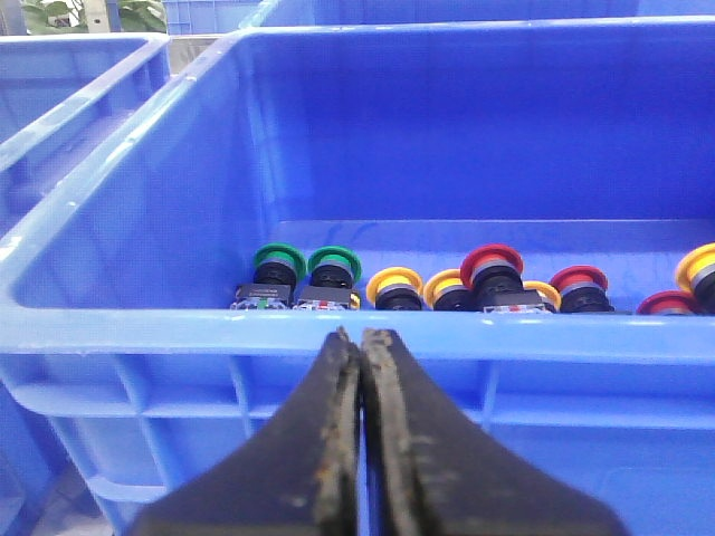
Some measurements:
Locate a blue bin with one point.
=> <146, 200>
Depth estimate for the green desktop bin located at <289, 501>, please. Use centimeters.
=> Green desktop bin not visible
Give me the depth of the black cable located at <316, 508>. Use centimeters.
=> No black cable visible
